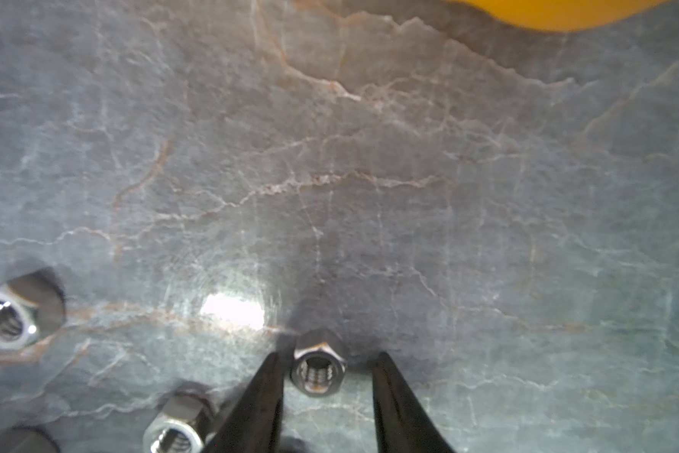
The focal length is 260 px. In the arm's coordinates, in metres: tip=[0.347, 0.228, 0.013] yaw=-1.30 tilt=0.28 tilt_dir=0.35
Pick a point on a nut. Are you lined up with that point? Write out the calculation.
Nut: pixel (322, 352)
Going straight down, the gripper lands at: (326, 370)
Offset right in the image ~ -0.002 m
Offset up in the image ~ 0.009 m
Image right, in the arm's axes = (cos(yaw), sin(yaw)) = (cos(-1.30), sin(-1.30)) = (0.267, -0.964)
Image up, in the arm's axes = (-sin(yaw), cos(yaw)) = (0.964, 0.267)
Move = offset right * image right + offset up * image up = -0.002 * (0.267, -0.964) + 0.009 * (0.964, 0.267) = (0.008, 0.004) m
Target = tip + move = (0.347, 0.228) + (0.008, 0.004) = (0.355, 0.232) m
Length of the move = sqrt(0.008**2 + 0.004**2) = 0.009 m
Lined up (within 0.02 m)? 0.009 < 0.02, so yes
